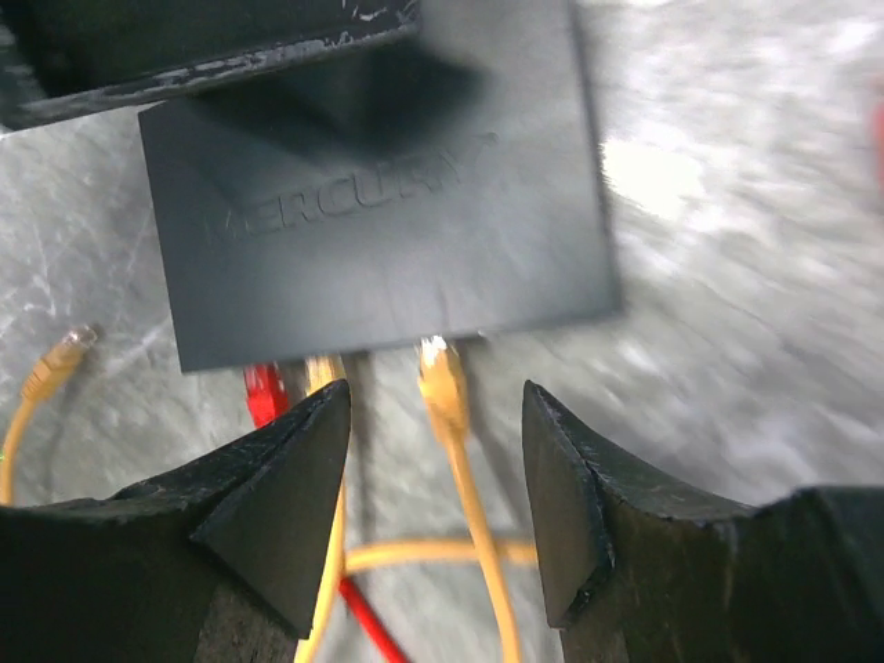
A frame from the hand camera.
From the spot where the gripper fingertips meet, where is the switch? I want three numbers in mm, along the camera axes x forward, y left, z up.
17, 19, 55

